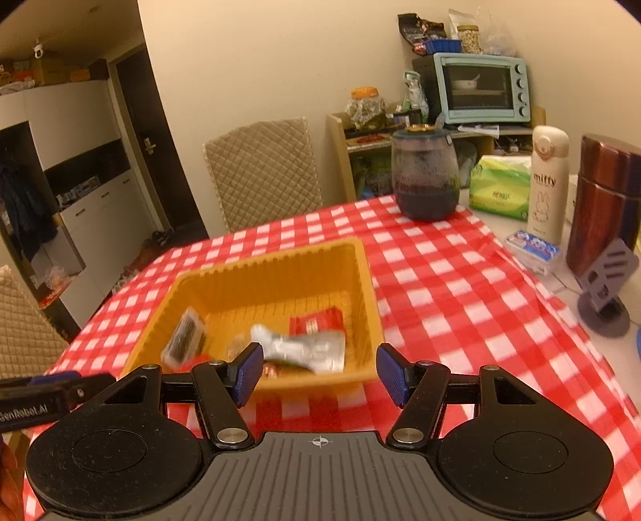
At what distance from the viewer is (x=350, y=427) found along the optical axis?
24.5cm

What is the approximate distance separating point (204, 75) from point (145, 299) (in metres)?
1.140

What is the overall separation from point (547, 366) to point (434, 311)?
15.2 centimetres

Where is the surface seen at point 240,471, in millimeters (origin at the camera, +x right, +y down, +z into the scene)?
(-15, 36, 46)

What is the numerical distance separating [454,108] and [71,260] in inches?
102.85

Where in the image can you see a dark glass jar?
(425, 176)

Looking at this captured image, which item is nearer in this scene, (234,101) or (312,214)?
(312,214)

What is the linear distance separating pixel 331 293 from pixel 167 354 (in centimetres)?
22.5

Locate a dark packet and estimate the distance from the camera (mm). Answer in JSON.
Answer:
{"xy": [184, 338], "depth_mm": 336}

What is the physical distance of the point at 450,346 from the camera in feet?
0.951

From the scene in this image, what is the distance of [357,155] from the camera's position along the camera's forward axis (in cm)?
132.0

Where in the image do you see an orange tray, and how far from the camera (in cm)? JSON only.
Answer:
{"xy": [367, 280], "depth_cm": 30.5}

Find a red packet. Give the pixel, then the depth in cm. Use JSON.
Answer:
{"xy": [316, 321], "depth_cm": 33.0}

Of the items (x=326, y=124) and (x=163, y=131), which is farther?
(x=163, y=131)

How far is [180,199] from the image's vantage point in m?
2.966

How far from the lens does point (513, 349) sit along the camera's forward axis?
0.261 meters

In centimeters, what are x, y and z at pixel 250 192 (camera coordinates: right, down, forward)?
(-28.5, -34.5, 116.5)

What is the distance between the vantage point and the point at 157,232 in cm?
286.6

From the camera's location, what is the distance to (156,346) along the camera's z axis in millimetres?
314

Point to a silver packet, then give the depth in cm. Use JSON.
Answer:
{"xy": [308, 350], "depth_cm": 29.9}

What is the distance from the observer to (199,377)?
0.270 ft

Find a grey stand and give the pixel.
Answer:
(604, 280)

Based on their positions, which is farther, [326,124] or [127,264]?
[127,264]
